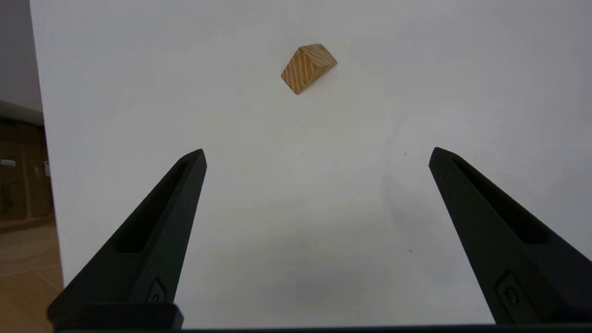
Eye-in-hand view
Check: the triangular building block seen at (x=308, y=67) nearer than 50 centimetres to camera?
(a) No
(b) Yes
b

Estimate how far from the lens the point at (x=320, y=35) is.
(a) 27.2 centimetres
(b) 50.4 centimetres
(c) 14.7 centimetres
a

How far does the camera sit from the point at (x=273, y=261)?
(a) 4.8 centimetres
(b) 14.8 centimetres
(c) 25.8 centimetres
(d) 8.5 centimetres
c

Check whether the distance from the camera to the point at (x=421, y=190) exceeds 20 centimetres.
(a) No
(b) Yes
b

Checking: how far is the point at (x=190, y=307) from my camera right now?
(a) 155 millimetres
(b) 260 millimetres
b

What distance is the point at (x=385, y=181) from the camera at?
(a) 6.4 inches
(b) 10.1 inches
b

